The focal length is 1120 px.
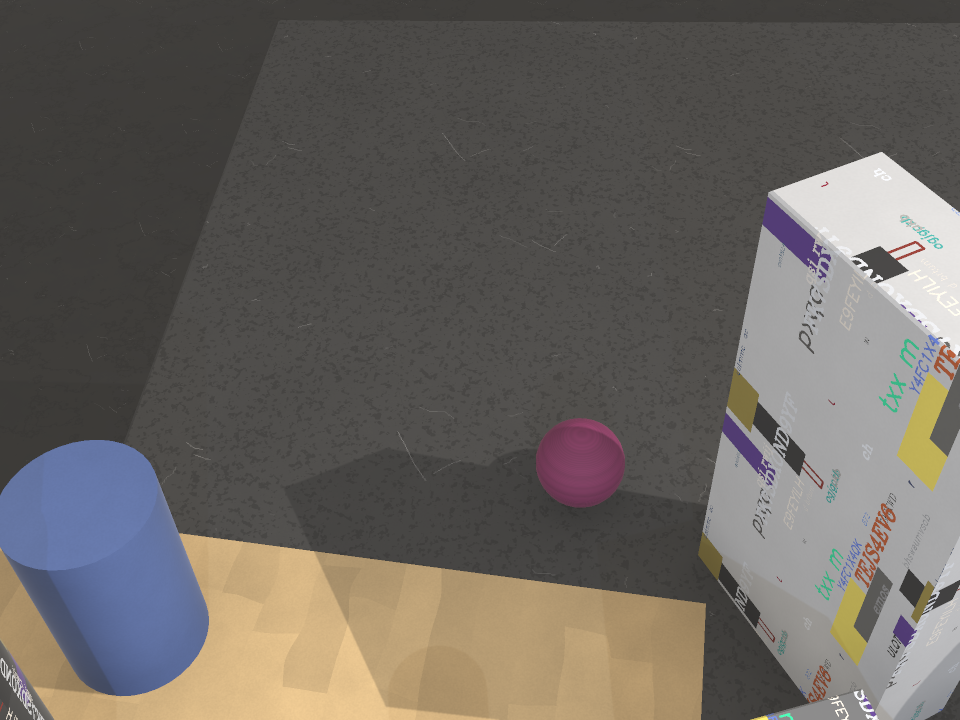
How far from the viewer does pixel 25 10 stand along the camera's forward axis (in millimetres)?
2413

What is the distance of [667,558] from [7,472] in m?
1.30

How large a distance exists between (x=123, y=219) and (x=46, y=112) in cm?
39.9

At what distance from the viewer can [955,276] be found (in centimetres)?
28.9

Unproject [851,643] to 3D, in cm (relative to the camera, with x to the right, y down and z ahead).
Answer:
(12.0, 9.2, 36.0)

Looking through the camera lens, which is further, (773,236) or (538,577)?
(538,577)

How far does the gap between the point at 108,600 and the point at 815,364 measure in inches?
9.38

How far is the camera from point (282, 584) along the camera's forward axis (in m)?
0.44

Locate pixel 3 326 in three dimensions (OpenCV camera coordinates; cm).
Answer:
(-73.7, -5.2, 172.7)

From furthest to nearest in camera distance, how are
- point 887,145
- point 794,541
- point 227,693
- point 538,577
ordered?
point 887,145
point 538,577
point 227,693
point 794,541

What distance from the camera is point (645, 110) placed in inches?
26.22

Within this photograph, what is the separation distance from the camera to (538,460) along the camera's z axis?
45.4 cm

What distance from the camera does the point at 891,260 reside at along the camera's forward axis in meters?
0.29

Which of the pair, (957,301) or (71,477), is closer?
(957,301)

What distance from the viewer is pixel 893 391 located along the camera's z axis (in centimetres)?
29.5

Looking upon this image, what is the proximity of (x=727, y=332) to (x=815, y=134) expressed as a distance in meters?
0.18

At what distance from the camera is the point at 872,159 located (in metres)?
0.32
